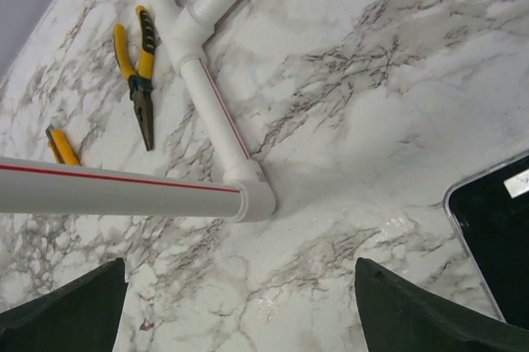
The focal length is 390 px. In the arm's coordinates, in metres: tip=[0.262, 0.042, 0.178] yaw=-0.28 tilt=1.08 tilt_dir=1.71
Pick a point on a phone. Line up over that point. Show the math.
Phone: pixel (508, 213)
Going straight down, the gripper lands at: (387, 254)
Error right in the image ≈ 0.075 m
Error up in the image ≈ 0.024 m
Image right, in the arm's axes = (cos(yaw), sin(yaw)) = (cos(-0.28), sin(-0.28)) = (0.961, -0.276)
Image up, in the arm's axes = (-sin(yaw), cos(yaw)) = (0.276, 0.961)
Move = error right × image right + error up × image up = 0.075 × (0.961, -0.276) + 0.024 × (0.276, 0.961) = (0.079, 0.002) m
New position = tip + move = (0.262, 0.042) + (0.079, 0.002) = (0.341, 0.044) m
Length of the move = √(0.079² + 0.002²) = 0.079 m
Already lined up (within 0.02 m)? 0.079 ≥ 0.02, so no
